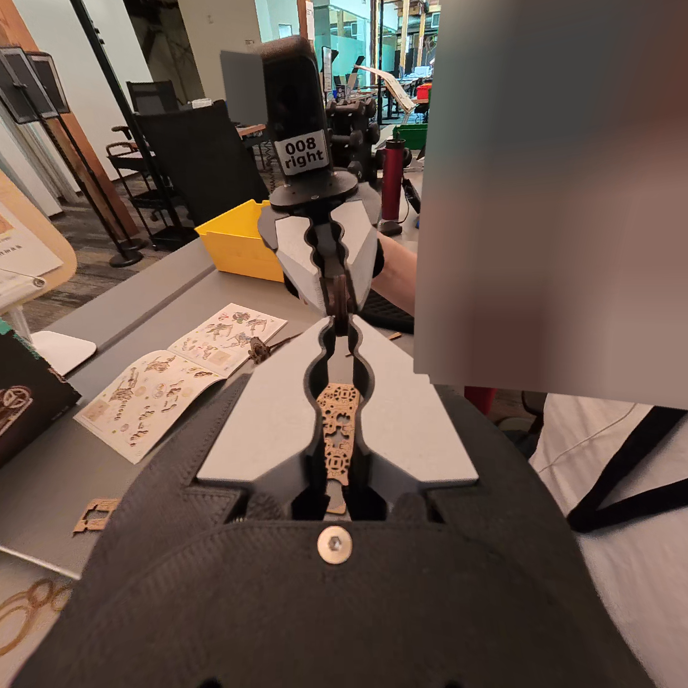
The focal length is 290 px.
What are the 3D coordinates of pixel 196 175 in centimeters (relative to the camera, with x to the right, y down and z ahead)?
(-50.8, -57.8, 99.3)

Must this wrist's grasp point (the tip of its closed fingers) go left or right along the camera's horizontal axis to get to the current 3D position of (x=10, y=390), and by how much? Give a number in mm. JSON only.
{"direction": "left", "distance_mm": 388}

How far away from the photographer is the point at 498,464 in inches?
2.64

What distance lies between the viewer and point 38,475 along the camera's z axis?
1.107ft

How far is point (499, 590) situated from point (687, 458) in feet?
0.813

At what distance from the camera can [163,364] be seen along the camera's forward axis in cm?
44.0

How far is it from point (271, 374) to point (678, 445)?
275 millimetres

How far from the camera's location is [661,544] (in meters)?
0.186

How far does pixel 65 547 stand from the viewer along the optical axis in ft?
0.925

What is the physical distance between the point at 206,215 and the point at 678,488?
3.965ft

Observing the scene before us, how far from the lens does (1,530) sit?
0.970 feet

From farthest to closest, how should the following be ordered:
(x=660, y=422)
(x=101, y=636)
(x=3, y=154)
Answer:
(x=3, y=154), (x=660, y=422), (x=101, y=636)

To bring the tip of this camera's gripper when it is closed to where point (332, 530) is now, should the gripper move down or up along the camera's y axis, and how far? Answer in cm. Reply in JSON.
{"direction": "down", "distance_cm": 4.8}

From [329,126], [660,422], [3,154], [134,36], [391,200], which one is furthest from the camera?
[134,36]

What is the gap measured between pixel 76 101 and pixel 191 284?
16.699 feet

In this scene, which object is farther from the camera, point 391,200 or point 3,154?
point 3,154

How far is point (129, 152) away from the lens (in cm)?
209.6

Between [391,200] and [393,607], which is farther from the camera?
[391,200]

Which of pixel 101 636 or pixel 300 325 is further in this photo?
pixel 300 325

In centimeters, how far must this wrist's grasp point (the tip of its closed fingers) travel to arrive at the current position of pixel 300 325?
38.1

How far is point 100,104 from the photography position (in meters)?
3.850

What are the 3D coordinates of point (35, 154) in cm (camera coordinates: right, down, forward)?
(-353.1, -216.6, 330.2)

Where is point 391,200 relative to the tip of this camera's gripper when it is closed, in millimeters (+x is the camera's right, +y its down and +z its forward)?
(152, -446, 770)

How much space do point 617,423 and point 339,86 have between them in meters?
5.944

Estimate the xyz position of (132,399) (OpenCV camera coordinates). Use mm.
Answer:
(-293, 77, 400)

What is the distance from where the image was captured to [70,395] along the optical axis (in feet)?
1.311

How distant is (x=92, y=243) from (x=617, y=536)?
12.275 ft
